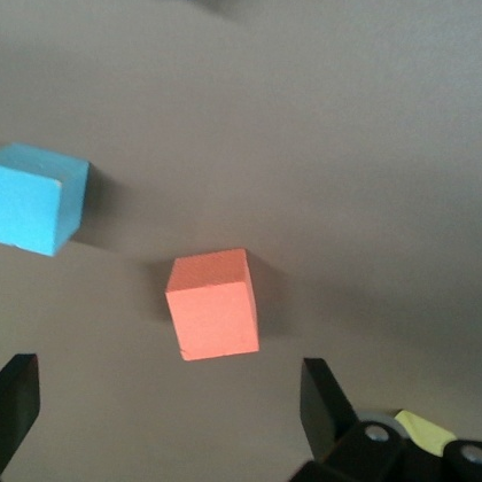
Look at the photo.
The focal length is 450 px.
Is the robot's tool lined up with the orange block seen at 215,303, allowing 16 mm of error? No.
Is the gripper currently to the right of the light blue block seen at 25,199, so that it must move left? Yes.
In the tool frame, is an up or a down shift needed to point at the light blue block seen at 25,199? up
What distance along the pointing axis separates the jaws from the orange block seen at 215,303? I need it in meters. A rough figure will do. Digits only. 0.16
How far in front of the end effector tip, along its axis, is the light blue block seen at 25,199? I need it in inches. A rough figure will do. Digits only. 6
